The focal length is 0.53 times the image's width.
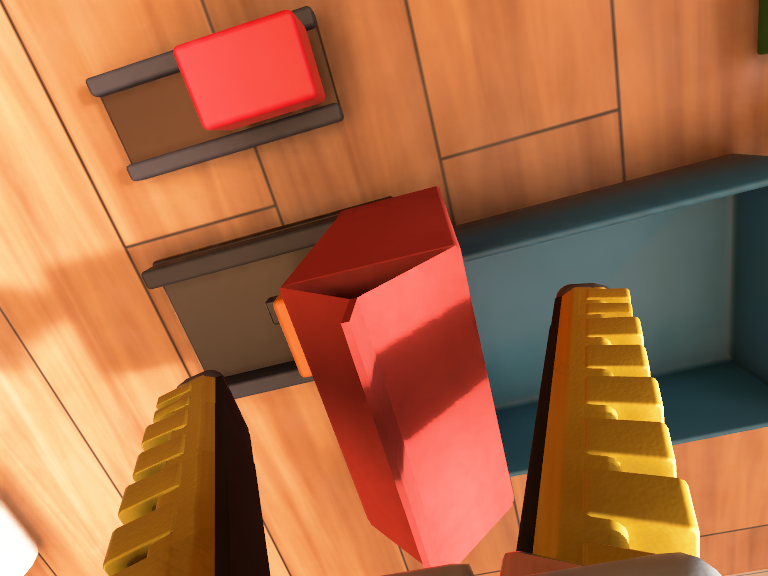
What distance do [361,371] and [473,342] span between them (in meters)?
0.051

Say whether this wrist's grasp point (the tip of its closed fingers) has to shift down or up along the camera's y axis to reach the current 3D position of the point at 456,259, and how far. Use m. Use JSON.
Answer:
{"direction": "up", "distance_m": 0.035}

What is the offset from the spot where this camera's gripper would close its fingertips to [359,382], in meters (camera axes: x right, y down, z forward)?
(-0.010, 0.002, -0.014)

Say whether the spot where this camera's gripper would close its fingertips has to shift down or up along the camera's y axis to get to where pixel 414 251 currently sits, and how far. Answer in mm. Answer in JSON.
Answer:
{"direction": "up", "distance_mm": 37}

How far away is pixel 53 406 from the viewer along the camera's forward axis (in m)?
0.394

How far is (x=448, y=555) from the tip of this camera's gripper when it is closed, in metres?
0.069

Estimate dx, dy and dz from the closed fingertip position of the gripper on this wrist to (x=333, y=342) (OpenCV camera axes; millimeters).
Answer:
(-17, -10, -13)

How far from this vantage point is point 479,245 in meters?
0.263

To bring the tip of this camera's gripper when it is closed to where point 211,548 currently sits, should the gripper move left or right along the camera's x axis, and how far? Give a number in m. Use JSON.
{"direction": "left", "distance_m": 0.032}

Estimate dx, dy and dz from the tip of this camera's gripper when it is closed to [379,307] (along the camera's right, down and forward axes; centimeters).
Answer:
(-0.4, -2.1, -2.6)

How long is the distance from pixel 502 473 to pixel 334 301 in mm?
97

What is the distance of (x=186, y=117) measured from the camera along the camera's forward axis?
11.55 inches

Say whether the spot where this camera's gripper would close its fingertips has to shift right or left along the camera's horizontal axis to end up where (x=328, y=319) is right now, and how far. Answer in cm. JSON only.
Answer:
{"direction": "left", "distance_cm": 1.8}

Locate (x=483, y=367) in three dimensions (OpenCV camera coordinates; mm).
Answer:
(34, 27, 142)

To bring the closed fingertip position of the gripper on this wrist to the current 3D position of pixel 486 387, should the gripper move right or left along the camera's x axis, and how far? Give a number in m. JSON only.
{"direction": "right", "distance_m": 0.033}

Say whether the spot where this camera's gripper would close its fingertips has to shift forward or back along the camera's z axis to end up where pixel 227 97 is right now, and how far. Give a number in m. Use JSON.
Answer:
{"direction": "forward", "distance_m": 0.096}

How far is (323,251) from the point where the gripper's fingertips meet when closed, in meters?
0.055

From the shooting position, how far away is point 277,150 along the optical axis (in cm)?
31.0

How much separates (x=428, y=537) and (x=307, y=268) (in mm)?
95

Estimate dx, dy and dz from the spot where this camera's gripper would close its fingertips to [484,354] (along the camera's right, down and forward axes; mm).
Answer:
(85, 32, 225)
